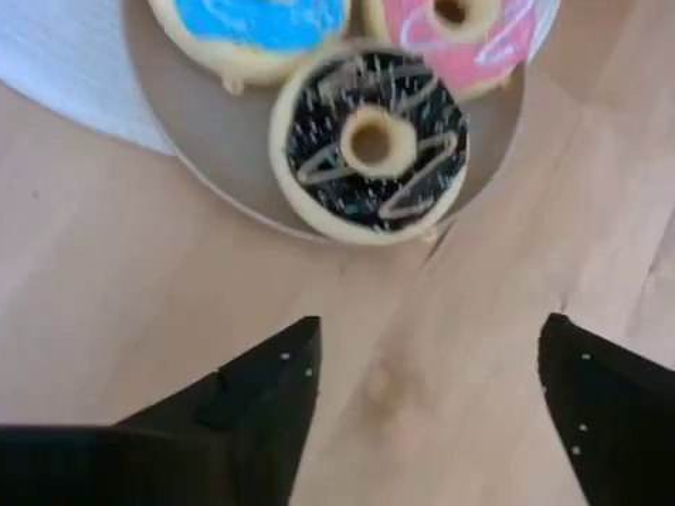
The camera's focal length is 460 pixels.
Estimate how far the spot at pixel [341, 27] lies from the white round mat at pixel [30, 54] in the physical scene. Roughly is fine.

around 12 cm

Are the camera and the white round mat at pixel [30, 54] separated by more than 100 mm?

yes

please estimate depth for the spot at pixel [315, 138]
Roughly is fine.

around 18 cm

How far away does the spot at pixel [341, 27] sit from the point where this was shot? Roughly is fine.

around 19 cm

